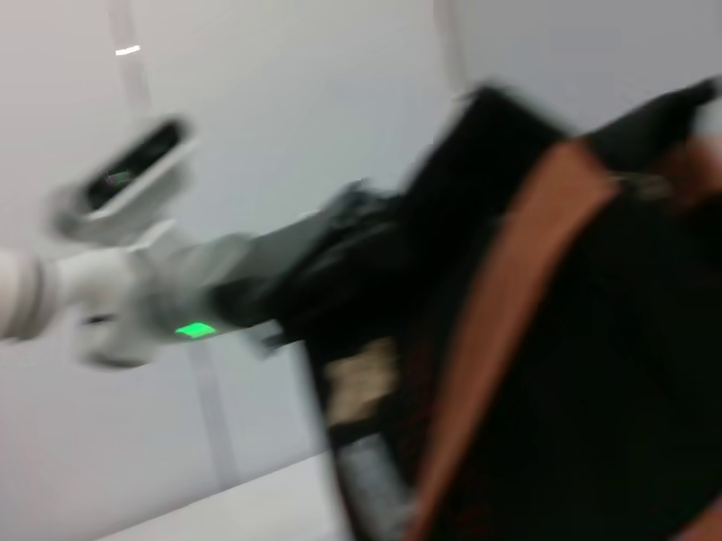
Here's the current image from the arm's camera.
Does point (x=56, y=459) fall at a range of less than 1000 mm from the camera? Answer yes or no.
Yes

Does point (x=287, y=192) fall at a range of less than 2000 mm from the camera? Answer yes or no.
Yes

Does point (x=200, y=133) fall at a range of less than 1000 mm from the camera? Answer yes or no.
Yes

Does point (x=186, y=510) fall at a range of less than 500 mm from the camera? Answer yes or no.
No

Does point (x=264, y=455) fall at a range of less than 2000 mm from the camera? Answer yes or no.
Yes

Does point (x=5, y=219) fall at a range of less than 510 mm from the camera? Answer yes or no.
No

